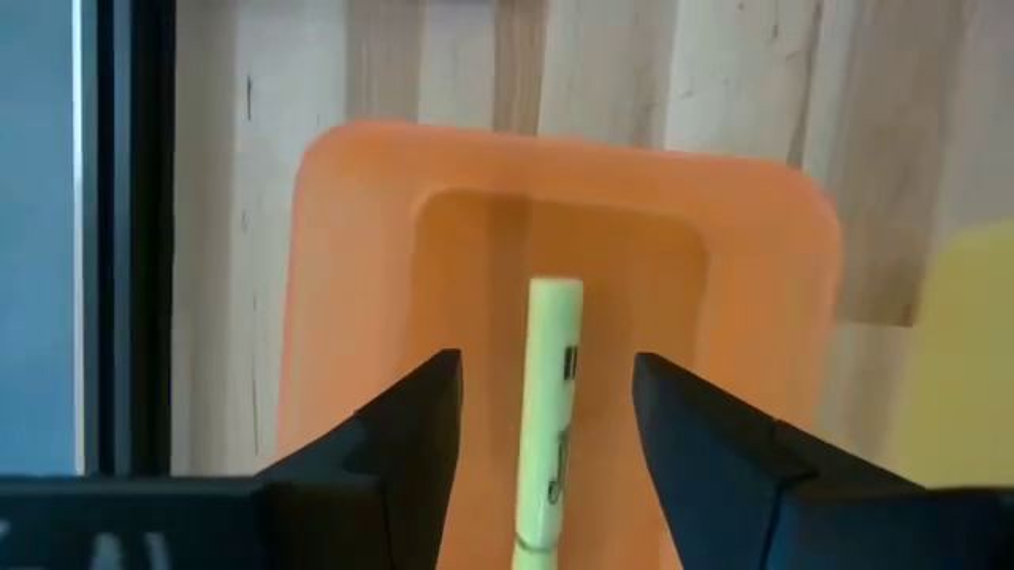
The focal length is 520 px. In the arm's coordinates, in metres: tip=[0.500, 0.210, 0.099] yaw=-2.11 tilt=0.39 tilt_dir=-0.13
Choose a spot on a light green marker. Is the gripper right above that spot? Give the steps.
Light green marker: at (555, 295)
Where the gripper would land: (574, 344)
Error right in the picture ≈ -0.004 m
Error up in the picture ≈ 0.018 m
Picture right, in the arm's axes = (cos(yaw), sin(yaw)) = (cos(-2.11), sin(-2.11)) = (-0.513, -0.858)
Picture up, in the arm's axes = (-sin(yaw), cos(yaw)) = (0.858, -0.513)
Move = error right · picture right + error up · picture up = -0.004 · (-0.513, -0.858) + 0.018 · (0.858, -0.513) = (0.017, -0.006) m
Goal = tip + move = (0.500, 0.210) + (0.017, -0.006) = (0.517, 0.204) m
Length of the move = √(0.017² + (-0.006)²) = 0.018 m
Lined up (within 0.02 m)? 0.018 < 0.02, so yes
